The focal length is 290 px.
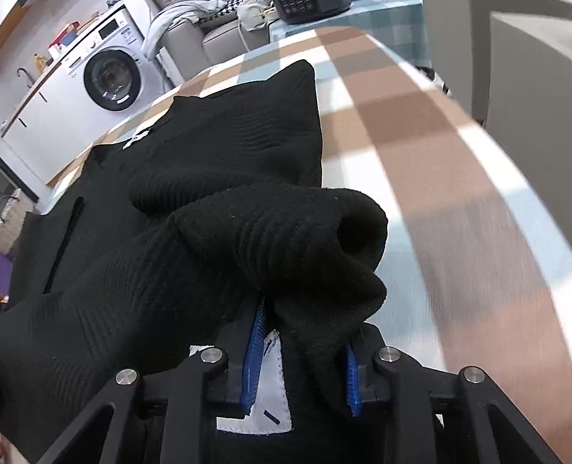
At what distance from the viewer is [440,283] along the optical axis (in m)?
0.124

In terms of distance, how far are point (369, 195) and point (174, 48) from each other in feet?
5.983

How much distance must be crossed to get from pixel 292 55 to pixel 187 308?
38.0 centimetres

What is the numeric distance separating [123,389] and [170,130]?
0.308 m

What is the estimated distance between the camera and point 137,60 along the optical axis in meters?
1.610

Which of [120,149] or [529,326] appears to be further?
[120,149]

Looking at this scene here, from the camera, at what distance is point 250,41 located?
1382 mm

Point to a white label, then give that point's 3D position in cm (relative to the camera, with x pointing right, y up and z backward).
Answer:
(271, 405), at (-0.7, -7.4, -10.5)

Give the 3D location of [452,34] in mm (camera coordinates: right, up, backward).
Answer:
(447, 540, -533)

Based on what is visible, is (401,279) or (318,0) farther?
(318,0)

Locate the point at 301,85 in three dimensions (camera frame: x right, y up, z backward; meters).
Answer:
(0.014, 0.140, -0.245)

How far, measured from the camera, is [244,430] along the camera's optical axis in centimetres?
10.2

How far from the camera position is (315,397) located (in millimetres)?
102

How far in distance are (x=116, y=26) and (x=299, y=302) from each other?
91.42 inches

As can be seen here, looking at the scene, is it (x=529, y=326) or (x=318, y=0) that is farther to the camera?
(x=318, y=0)

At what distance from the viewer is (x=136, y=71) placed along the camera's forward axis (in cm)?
160.4

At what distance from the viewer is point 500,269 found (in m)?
0.113

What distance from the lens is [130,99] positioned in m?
1.758
